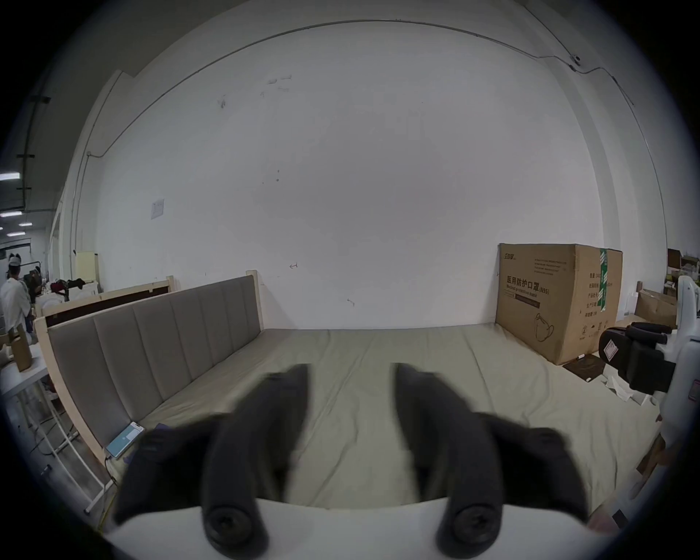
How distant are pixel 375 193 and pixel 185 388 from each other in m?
1.301

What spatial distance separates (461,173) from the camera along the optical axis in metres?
1.014

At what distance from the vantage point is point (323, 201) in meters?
1.133

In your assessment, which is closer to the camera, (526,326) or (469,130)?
(526,326)

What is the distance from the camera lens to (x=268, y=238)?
119.6 centimetres

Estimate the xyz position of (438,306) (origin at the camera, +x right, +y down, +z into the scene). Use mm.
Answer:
(518, 147, 1151)

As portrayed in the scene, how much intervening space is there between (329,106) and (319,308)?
1.310m

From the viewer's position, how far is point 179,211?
1240 mm

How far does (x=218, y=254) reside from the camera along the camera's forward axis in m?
1.246

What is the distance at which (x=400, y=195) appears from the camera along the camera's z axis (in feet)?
3.553

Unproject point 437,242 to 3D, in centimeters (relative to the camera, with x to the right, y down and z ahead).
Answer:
(49.6, -21.9, 110.0)

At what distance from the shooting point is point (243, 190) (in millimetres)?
1168

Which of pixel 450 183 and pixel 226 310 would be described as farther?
pixel 450 183

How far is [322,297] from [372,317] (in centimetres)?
31.4

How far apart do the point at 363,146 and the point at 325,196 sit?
1.266ft

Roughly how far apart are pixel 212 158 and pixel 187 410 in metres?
1.603

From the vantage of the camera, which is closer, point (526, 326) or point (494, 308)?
point (526, 326)

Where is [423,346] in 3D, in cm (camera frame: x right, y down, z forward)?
(34.6, 30.9, 90.6)

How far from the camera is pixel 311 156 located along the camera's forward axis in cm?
109.8

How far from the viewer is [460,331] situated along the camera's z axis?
1.033 metres

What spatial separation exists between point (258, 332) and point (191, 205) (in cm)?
111.2

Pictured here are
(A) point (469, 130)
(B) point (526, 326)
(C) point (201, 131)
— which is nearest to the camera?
(B) point (526, 326)

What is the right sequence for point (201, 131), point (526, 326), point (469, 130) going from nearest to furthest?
point (526, 326), point (469, 130), point (201, 131)
